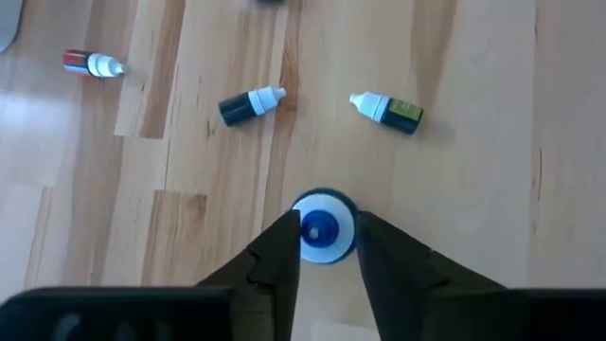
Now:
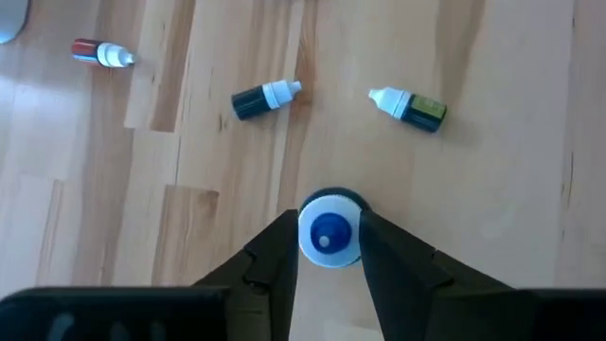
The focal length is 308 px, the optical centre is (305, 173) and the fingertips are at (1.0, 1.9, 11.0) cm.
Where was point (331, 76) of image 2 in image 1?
[314, 82]
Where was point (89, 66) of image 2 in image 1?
[80, 76]
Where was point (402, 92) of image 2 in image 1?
[381, 96]
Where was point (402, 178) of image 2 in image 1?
[383, 178]
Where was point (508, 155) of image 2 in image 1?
[481, 154]
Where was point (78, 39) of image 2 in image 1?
[69, 50]
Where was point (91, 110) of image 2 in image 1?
[81, 119]
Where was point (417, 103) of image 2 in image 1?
[394, 107]
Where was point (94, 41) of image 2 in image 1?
[84, 51]
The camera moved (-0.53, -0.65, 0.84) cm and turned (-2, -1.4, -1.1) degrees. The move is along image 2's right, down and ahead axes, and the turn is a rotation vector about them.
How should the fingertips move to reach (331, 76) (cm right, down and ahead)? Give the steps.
Same point in image 1: (314, 82)
Lens distortion: small
Without the rotation = (314, 82) rotated by (2, 1.4, 1.1) degrees = (324, 70)
Disparity in x = 324 - 331 = -7 px, too small to triangulate
Estimated depth ≈ 22.0 cm
Right of the camera = (x - centre x) * depth / focal length = (331 - 305) * 22.0 / 308 = 1.9 cm
Down from the camera = (y - centre y) * depth / focal length = (76 - 173) * 22.0 / 308 = -6.9 cm
Offset = (right, down, depth) - fingertips = (1.9, -6.9, 22.0) - (1.0, 1.9, 11.0) = (0.9, -8.8, 11.0) cm
Would closing now pinch that exact spot? no
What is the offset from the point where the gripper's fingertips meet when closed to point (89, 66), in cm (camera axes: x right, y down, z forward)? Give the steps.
Same point in image 1: (80, 76)
Lens distortion: small
Without the rotation = (80, 76) rotated by (2, 1.4, 1.1) degrees = (91, 62)
Disparity in y = 62 - 66 = -4 px, too small to triangulate
Estimated depth ≈ 25.2 cm
Right of the camera ≈ -17.9 cm
Down from the camera ≈ -8.9 cm
Offset = (right, down, depth) - fingertips = (-17.9, -8.9, 25.2) - (1.0, 1.9, 11.0) = (-18.9, -10.8, 14.2) cm
Would closing now pinch that exact spot? no
